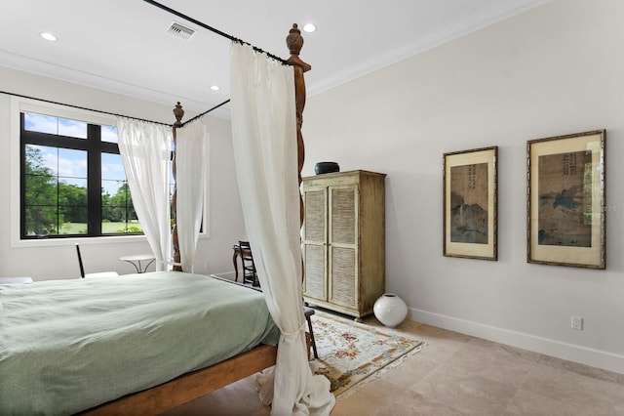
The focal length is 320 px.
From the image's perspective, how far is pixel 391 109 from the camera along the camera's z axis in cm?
394

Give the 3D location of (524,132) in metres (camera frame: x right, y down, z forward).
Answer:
(1.97, -0.70, 2.97)

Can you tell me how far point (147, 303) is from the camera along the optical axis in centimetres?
206

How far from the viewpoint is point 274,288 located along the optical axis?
1.89 meters

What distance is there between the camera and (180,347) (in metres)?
1.67

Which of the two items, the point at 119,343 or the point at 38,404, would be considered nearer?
the point at 38,404

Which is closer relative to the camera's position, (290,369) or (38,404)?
(38,404)

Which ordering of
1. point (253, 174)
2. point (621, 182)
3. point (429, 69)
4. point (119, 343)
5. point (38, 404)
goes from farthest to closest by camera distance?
1. point (429, 69)
2. point (621, 182)
3. point (253, 174)
4. point (119, 343)
5. point (38, 404)

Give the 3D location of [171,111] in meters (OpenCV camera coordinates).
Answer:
(-2.26, -1.54, 5.13)

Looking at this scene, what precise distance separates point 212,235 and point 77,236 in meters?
1.90

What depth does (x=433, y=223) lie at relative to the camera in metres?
3.58

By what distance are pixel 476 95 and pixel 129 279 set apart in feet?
12.2

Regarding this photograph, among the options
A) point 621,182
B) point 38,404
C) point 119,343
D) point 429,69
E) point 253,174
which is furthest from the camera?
point 429,69

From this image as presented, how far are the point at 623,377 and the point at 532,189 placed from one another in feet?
5.11

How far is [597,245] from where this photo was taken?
258 centimetres

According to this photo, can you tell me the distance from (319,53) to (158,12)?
1750mm

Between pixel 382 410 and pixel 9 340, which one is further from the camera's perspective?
pixel 382 410

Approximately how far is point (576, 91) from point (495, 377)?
2.44 meters

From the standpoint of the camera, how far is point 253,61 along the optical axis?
1.95m

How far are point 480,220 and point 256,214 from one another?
2428 mm

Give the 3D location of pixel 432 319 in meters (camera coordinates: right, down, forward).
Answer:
(1.34, 1.24, 3.55)

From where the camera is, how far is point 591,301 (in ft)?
8.59

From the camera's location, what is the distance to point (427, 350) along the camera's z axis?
2.93 meters
